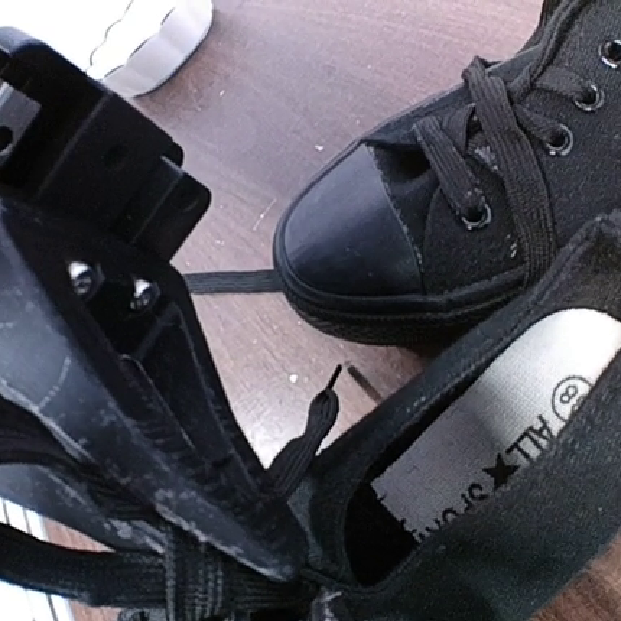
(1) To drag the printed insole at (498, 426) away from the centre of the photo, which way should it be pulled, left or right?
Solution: right
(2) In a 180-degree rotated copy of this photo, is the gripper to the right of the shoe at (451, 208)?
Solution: yes
